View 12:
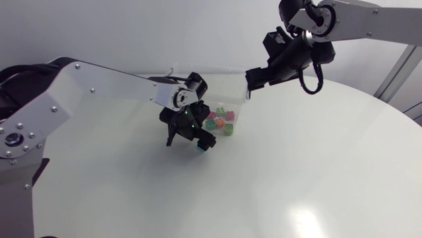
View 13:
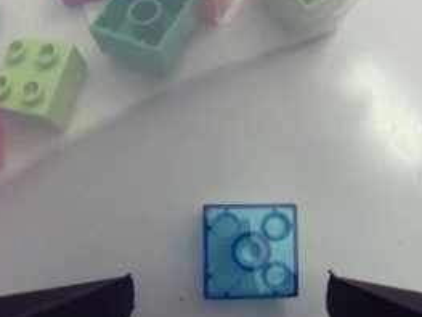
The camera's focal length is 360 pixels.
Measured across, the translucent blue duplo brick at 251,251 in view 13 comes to 3 cm.
